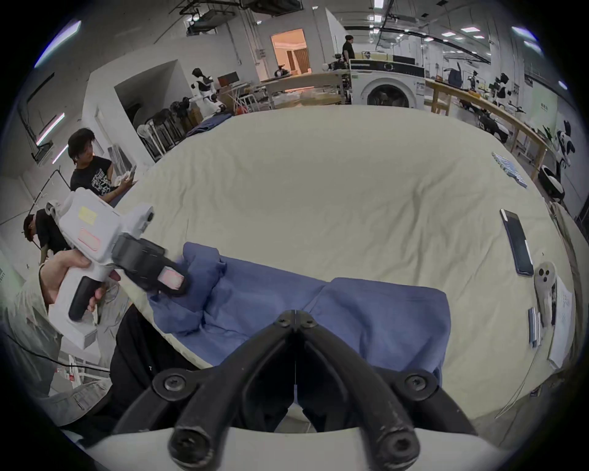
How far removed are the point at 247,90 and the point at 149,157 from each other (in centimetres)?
331.3

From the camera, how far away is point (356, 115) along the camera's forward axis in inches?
24.24

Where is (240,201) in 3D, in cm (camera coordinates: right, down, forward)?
(-12.3, -7.8, 38.1)

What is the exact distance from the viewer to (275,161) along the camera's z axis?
0.46 metres

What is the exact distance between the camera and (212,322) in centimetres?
21.7

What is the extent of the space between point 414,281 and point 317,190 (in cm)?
24.9

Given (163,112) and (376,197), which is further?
(163,112)

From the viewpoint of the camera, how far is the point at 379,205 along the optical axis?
0.30 metres

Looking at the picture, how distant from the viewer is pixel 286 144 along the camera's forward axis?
1.684 ft

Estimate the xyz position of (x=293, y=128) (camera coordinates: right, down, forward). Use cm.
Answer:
(-0.4, -41.7, 59.8)

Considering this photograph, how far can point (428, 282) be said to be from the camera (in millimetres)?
198

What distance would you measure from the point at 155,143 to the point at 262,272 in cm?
476.1

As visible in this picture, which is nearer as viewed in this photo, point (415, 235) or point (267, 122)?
point (415, 235)

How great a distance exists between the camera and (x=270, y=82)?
1152mm

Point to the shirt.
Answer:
[381,317]

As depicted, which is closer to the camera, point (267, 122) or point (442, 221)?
point (442, 221)

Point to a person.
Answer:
[91, 171]

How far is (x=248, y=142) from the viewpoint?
59.1 centimetres

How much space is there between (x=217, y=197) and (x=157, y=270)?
266mm
